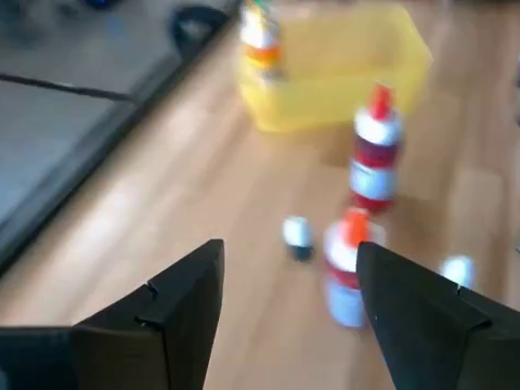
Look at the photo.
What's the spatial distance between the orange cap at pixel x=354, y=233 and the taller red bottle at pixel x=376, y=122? Approximately 9.9 centimeters
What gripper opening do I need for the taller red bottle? Approximately 3.1 centimeters
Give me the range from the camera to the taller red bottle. Approximately 24.5 centimeters
